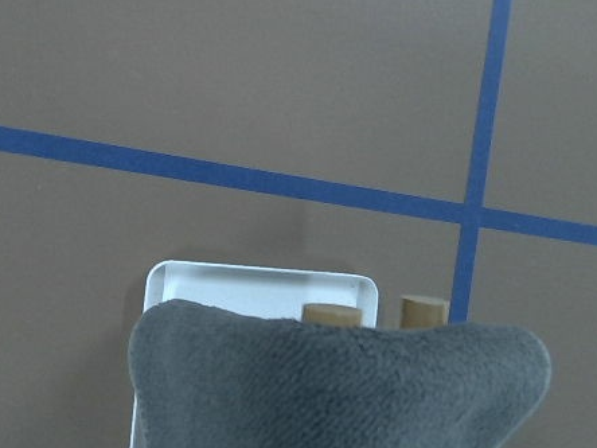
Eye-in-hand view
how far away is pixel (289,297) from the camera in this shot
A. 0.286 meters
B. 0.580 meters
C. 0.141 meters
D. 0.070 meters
A.
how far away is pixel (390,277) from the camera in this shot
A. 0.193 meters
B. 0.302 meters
B.
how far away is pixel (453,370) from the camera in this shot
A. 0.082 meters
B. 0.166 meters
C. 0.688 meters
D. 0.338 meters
B.
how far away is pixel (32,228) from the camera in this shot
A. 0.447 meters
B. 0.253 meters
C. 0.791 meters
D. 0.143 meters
B.
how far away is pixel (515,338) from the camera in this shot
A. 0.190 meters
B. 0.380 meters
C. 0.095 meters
A.
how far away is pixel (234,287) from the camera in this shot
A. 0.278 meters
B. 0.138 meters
A.
